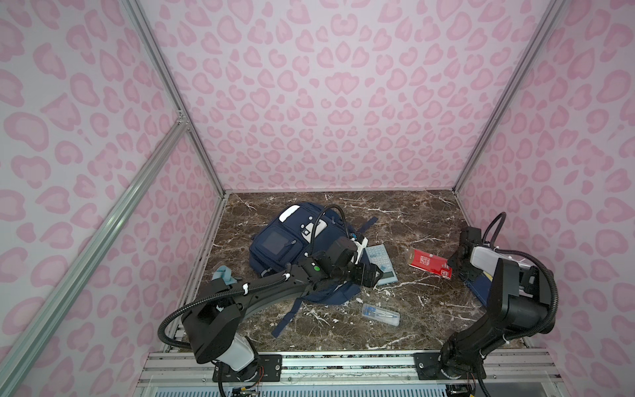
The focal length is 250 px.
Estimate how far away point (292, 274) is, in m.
0.558
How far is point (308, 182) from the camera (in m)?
1.234
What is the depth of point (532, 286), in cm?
51.4
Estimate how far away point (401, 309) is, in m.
0.863
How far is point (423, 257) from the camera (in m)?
0.985
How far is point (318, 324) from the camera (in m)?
0.833
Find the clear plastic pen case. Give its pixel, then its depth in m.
(382, 315), 0.840 m
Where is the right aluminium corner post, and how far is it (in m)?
(478, 150), 1.060 m
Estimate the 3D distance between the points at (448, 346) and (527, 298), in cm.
28.6
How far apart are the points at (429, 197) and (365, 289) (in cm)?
57.9
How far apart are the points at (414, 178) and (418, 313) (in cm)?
64.2
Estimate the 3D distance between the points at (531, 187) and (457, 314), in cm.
49.9
